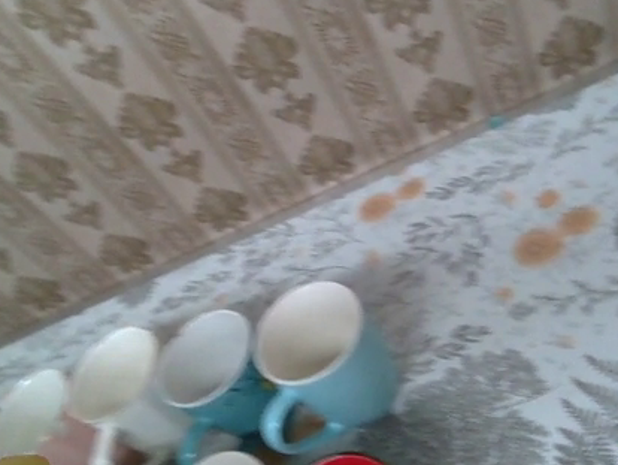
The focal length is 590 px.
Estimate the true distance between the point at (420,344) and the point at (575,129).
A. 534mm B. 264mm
B.
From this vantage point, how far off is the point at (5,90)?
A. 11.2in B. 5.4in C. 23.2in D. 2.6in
C.
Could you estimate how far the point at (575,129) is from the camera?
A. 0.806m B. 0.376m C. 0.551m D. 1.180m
C.
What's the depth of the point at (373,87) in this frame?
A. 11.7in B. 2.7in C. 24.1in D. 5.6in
C.
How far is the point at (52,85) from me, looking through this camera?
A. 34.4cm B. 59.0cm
B.
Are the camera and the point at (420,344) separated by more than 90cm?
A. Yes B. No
B.
